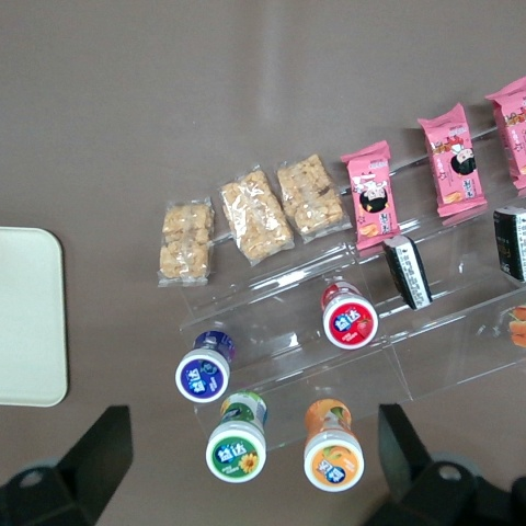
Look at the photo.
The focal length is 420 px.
the green gum at (237, 443) longest visible dimension: 91 mm.
the green gum at (237, 443) est. width: 50 mm.
camera depth of the green gum at (237, 443): 382 mm.
